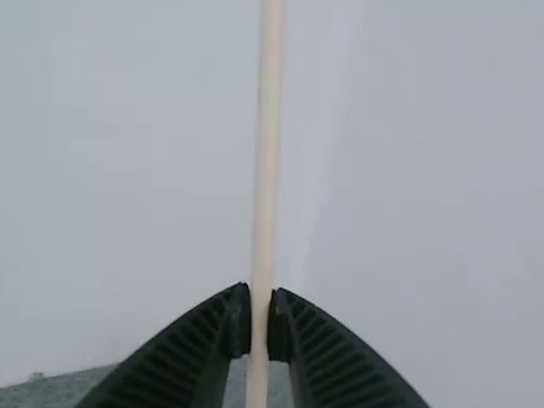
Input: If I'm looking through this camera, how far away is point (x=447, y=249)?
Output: 431 mm
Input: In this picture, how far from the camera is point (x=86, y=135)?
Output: 418 mm
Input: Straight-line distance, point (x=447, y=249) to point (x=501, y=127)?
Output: 121 mm
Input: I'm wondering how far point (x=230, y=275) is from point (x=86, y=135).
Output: 224 mm
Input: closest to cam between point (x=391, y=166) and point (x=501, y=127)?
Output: Point (x=501, y=127)
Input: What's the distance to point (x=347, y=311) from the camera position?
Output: 542 mm
